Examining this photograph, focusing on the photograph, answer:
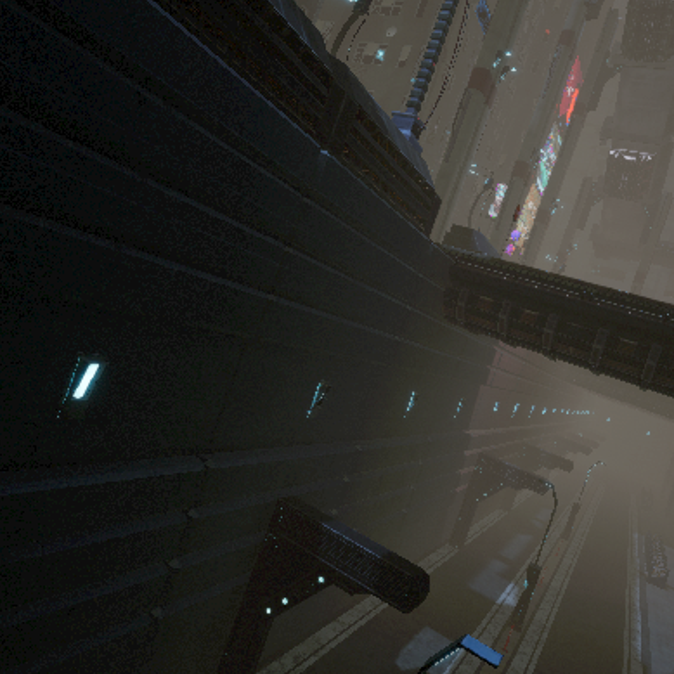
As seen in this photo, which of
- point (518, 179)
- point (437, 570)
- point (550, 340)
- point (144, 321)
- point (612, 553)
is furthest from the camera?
point (612, 553)

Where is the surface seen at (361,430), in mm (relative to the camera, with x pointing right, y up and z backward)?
(709, -2578, -15547)

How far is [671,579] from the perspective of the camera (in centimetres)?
3587

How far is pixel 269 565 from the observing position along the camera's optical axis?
12.3 meters

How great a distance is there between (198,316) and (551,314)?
10.4 meters

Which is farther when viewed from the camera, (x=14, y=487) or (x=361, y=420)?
(x=361, y=420)

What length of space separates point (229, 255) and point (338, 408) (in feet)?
20.7

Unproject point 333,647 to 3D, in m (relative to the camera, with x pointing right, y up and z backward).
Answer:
(-0.05, -8.99, -16.63)

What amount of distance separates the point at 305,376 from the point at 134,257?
5587mm

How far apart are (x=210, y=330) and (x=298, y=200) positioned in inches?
108

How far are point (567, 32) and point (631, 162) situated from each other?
58.7ft

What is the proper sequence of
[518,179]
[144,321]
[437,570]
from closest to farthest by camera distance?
[144,321], [437,570], [518,179]

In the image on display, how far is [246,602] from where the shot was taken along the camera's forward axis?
12.5 meters

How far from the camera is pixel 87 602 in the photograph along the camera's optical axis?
8712mm

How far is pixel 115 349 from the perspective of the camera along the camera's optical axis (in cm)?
784

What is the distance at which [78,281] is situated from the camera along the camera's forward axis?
6.81 m

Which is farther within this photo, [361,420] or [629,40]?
[629,40]

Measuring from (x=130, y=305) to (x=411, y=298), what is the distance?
910cm

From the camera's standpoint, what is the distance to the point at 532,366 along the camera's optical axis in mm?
34360

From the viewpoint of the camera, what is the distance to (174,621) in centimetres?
1072

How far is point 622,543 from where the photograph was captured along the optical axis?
41171mm

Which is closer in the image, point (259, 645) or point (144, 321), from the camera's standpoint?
point (144, 321)

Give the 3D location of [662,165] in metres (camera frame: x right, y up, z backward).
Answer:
(29.47, 15.51, -47.66)
